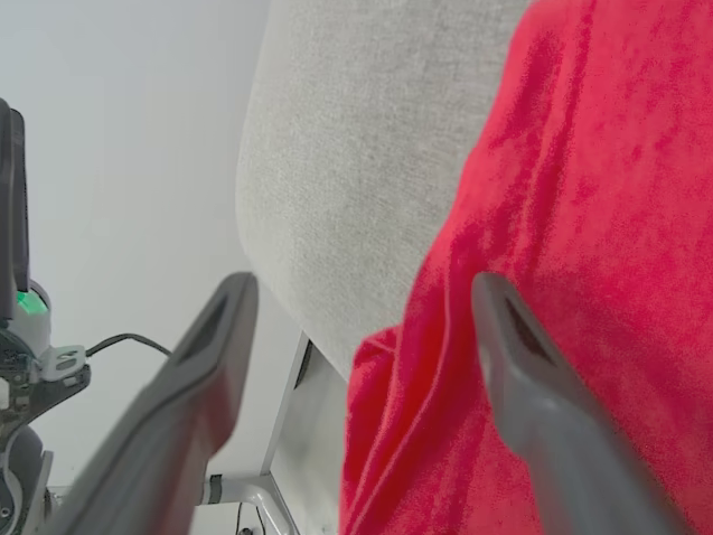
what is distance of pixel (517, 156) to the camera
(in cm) Maybe 13.2cm.
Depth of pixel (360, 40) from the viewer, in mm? Roughly 266mm from the viewpoint.
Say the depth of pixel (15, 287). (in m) 0.221m or so.
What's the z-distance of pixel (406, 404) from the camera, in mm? Looks like 134mm.
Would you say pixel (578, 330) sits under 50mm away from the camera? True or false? False.
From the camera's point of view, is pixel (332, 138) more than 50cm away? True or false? False.
